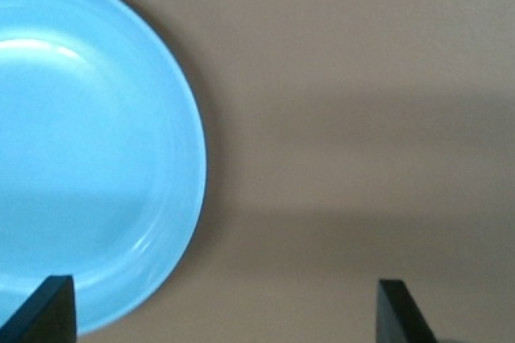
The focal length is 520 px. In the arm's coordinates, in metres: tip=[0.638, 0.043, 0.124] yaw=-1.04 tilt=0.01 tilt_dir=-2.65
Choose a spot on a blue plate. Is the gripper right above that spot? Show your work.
Blue plate: pixel (19, 140)
Going straight down, the gripper lands at: (243, 185)
Gap right in the image ≈ -0.119 m
Gap up in the image ≈ 0.027 m
Image right, in the arm's axes = (cos(yaw), sin(yaw)) = (cos(-1.04), sin(-1.04)) = (0.506, -0.862)
Image up, in the arm's axes = (-sin(yaw), cos(yaw)) = (0.862, 0.506)
Move = gap right · image right + gap up · image up = -0.119 · (0.506, -0.862) + 0.027 · (0.862, 0.506) = (-0.037, 0.116) m
Goal = tip + move = (0.638, 0.043) + (-0.037, 0.116) = (0.601, 0.159) m
Length of the move = √((-0.037)² + 0.116²) = 0.122 m
Lined up (within 0.02 m)? 0.122 ≥ 0.02, so no
